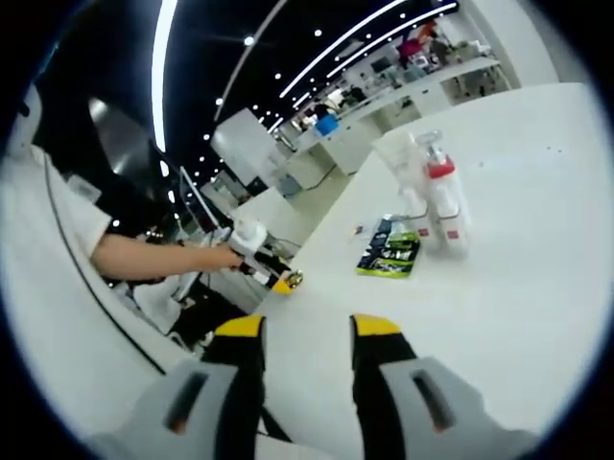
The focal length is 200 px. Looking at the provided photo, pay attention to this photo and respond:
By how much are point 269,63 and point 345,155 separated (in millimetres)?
2703

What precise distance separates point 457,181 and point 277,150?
12.905ft

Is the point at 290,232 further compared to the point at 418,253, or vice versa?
the point at 290,232

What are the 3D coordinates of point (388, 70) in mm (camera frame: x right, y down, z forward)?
(1987, -3935, 3582)

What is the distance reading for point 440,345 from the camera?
16.2 cm

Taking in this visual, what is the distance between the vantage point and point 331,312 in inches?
12.86

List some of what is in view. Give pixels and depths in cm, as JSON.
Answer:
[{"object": "flat green-and-black pouch", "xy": [390, 253], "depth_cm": 33.3}]

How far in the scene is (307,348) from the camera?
0.294m

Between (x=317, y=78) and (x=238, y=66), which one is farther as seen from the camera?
(x=317, y=78)

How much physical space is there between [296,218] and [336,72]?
4815 mm

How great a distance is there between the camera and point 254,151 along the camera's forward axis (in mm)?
4191

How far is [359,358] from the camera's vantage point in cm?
6.5

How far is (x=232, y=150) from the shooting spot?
13.508 feet

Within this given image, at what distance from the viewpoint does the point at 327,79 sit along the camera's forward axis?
444.6 centimetres

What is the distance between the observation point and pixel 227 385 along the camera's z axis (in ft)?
0.160

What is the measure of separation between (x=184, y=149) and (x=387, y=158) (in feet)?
16.177

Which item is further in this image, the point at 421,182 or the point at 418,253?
the point at 418,253

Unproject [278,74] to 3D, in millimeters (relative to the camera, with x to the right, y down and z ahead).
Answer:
(-712, -3654, 3725)
